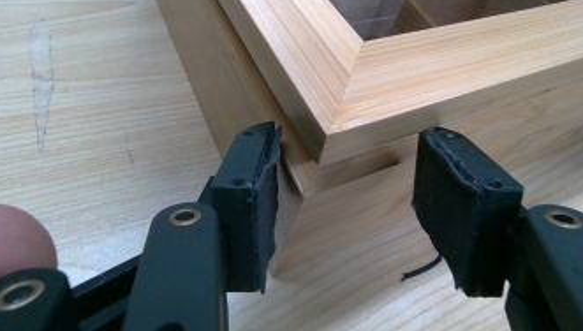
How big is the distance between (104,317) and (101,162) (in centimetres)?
12.5

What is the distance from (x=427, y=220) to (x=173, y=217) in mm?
59

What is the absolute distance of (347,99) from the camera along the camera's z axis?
83 millimetres

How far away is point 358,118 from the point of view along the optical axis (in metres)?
0.081

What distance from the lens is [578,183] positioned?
0.211 meters

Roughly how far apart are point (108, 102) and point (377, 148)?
151mm

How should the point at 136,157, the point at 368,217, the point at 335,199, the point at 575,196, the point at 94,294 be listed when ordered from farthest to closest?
the point at 575,196 → the point at 136,157 → the point at 368,217 → the point at 335,199 → the point at 94,294

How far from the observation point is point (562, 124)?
174 millimetres

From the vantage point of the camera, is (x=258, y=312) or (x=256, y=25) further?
(x=258, y=312)

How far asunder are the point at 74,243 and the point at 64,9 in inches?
5.71

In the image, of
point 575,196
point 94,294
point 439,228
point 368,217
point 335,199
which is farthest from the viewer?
point 575,196

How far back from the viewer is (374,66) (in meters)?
0.089

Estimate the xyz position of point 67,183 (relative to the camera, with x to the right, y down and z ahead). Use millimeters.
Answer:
(-95, 8, 167)

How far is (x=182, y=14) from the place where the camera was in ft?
0.590

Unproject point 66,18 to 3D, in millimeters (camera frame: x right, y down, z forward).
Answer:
(-128, -84, 217)

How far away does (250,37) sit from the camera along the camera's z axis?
0.098 meters

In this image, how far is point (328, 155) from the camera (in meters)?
0.085

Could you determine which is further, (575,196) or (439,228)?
(575,196)

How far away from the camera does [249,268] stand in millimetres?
79

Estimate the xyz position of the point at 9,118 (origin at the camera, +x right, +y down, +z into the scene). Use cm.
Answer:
(-12.9, -2.2, 17.9)

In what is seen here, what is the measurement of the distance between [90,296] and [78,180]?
118mm

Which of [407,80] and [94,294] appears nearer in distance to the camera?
[94,294]
